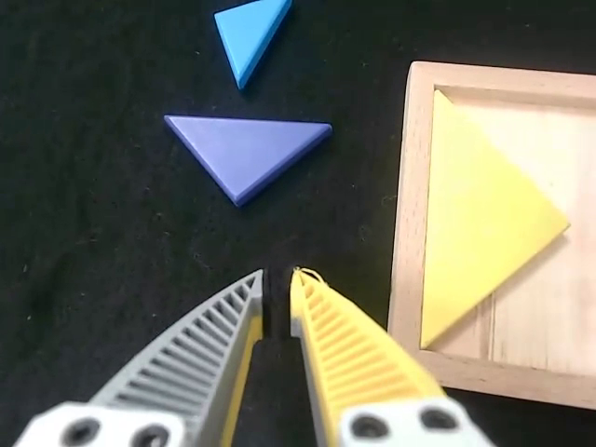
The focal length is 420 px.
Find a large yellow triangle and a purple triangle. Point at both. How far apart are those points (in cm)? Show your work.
Large yellow triangle: at (491, 219), depth ≈ 15.1 cm
Purple triangle: at (243, 153), depth ≈ 15.8 cm
Difference across the image ≈ 9.2 cm
Depth difference = 15.8 - 15.1 = 0.7 cm
Distance = √(difference across the image² + depth difference²) = √(9.2² + 0.7²) = 9.2 cm
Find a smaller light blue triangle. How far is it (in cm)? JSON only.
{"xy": [247, 27], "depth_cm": 17.4}
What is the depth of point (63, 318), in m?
0.156
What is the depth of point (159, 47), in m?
0.184
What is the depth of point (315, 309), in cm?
11.5
